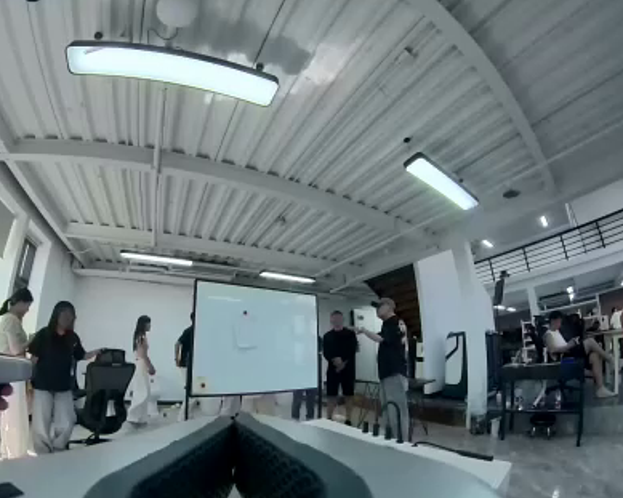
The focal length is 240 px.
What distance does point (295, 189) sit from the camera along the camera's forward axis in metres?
2.637

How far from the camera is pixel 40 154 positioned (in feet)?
4.033

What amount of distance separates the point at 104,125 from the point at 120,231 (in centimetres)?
194.1

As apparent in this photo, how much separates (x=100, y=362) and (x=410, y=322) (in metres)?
6.026

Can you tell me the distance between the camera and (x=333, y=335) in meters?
3.620

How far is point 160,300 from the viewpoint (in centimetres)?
398.3

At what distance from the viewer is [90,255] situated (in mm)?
3433

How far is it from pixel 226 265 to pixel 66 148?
3.470m

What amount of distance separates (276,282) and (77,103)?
4.834m

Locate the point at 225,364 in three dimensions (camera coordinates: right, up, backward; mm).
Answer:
(-617, -862, -1587)

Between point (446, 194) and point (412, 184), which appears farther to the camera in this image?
point (412, 184)

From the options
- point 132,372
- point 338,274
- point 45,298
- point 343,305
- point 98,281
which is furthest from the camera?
point 343,305

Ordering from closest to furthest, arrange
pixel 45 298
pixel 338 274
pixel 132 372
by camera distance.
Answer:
pixel 132 372, pixel 45 298, pixel 338 274

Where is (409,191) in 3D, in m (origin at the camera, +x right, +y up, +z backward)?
(1.184, 0.700, -3.016)

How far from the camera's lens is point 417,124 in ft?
6.814

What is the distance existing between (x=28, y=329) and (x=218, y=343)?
9.832ft

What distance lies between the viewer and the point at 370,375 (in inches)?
238.06

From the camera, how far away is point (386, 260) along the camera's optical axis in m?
4.845

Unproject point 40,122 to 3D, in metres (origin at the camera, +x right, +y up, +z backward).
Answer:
(-2.109, 1.244, -1.147)

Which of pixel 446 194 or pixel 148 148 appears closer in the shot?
pixel 148 148

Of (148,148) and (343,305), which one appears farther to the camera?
(343,305)

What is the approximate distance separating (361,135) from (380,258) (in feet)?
10.398

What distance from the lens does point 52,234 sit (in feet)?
7.334
